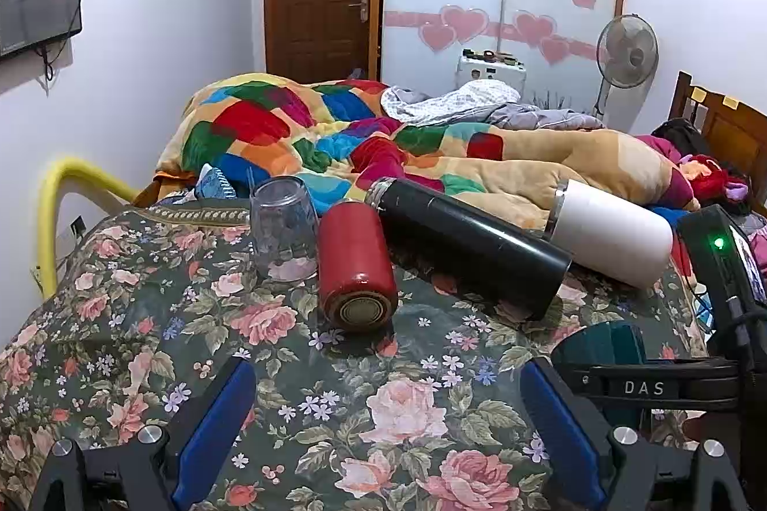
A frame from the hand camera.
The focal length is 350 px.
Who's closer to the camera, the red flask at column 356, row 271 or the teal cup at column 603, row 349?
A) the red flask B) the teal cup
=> B) the teal cup
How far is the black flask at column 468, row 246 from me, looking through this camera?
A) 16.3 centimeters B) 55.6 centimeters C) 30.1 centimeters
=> C) 30.1 centimeters
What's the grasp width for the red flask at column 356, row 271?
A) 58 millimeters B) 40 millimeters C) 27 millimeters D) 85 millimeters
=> A) 58 millimeters
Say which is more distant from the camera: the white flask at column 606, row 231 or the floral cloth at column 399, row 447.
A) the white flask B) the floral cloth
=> A) the white flask
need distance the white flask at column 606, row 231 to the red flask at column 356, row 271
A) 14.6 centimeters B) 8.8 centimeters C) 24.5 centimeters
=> C) 24.5 centimeters
